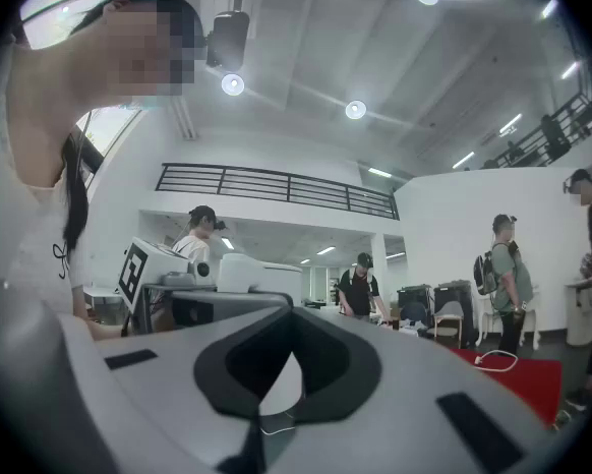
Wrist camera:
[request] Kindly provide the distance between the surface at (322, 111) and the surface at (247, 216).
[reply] 3.27 meters
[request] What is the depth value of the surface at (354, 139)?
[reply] 3.89 meters
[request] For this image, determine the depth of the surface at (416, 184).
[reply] 2.97 meters
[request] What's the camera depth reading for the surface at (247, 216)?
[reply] 2.80 meters
